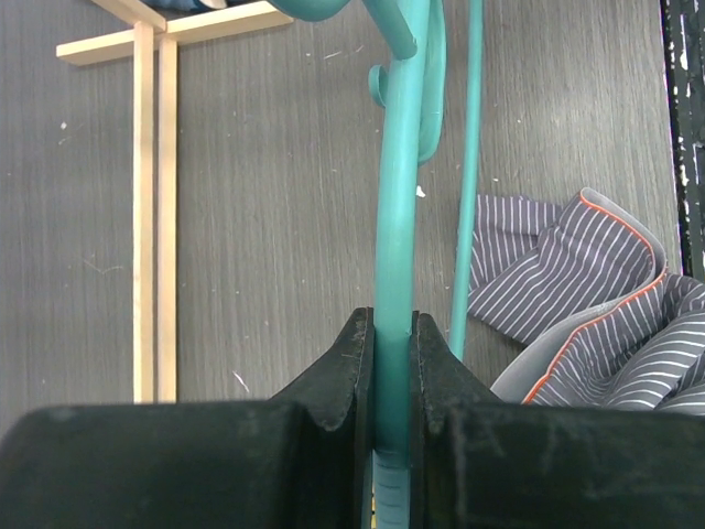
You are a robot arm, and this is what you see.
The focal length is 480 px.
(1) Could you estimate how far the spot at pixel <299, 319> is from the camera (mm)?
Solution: 437 mm
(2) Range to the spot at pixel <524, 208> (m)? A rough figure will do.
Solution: 0.36 m
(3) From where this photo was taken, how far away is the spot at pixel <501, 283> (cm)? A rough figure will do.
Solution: 35 cm
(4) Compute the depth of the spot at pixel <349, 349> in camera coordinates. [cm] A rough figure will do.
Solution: 11 cm
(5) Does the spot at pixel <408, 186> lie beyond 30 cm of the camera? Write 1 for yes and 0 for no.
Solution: 0
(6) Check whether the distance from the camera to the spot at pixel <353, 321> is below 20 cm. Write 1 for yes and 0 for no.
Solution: 1
